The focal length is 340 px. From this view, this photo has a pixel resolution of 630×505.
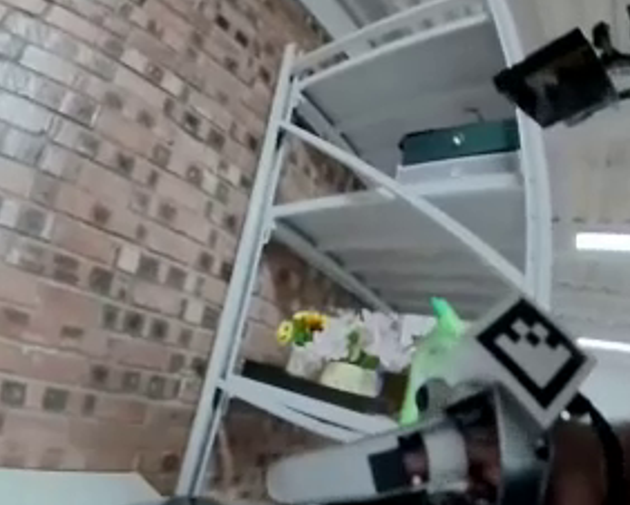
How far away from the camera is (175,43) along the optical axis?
71.5cm

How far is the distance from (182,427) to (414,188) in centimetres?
68.6

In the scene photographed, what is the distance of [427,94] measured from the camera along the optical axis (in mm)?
931

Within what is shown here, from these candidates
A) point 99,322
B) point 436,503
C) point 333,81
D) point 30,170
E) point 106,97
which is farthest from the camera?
point 333,81

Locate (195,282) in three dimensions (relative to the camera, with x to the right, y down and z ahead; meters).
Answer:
(-0.257, 0.061, 0.714)

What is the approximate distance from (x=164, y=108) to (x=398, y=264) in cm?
72.6

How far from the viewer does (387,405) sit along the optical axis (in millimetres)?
635

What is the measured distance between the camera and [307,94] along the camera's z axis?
3.320ft

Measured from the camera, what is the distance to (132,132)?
2.001 feet

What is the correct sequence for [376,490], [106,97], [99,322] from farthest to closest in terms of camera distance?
1. [106,97]
2. [99,322]
3. [376,490]

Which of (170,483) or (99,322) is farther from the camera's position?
(170,483)

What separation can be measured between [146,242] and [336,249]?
0.548 metres

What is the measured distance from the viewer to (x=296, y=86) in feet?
3.161

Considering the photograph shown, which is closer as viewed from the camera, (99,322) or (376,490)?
(376,490)

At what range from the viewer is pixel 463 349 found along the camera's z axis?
0.614 ft

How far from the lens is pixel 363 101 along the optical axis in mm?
1008

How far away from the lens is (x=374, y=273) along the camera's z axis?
115.7cm

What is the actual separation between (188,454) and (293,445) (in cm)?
46.9

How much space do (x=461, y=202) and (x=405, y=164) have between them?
0.157 m

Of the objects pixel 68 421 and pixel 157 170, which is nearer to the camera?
pixel 68 421

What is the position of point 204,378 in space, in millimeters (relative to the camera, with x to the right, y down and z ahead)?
(-243, 292, 716)

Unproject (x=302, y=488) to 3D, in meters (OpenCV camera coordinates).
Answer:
(0.002, 0.112, 0.142)

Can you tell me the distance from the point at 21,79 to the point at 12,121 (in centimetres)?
8.7
